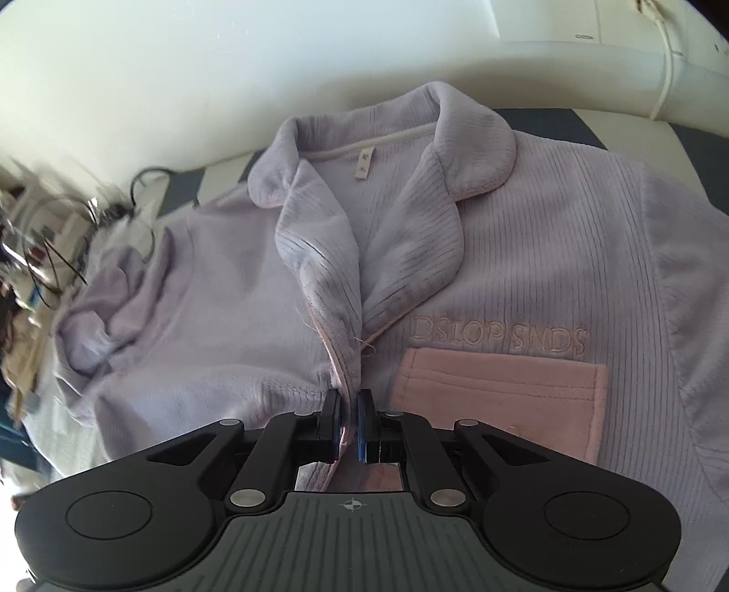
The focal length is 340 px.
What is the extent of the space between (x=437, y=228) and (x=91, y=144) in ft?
1.918

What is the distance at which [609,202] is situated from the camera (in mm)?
153

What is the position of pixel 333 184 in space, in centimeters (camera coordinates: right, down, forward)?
(-1.2, -11.0, 27.3)

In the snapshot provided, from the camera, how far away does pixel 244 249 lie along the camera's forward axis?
0.271 metres

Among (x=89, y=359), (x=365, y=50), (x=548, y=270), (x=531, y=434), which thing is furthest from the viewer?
(x=89, y=359)

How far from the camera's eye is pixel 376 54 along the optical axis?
237 millimetres

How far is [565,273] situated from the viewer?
0.156 metres

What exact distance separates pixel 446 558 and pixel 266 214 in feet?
0.912

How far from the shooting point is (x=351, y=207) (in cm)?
25.1

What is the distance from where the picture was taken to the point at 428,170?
19.7cm

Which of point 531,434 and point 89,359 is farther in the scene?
point 89,359

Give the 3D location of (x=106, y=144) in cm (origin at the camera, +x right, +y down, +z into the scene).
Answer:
(-39.8, -28.0, 40.4)

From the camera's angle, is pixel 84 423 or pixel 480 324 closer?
pixel 480 324

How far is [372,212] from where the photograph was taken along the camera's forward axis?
0.238 meters

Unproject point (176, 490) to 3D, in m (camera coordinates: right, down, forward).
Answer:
(-0.034, 0.035, 0.055)

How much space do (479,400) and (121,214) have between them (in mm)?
728

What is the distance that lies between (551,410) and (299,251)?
0.527 feet

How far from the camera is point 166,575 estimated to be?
3.5 cm

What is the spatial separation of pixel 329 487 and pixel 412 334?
0.090 meters

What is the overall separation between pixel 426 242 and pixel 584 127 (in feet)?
0.599

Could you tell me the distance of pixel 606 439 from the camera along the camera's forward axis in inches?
4.52

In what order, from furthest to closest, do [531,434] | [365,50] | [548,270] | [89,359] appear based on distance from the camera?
[89,359] → [365,50] → [548,270] → [531,434]
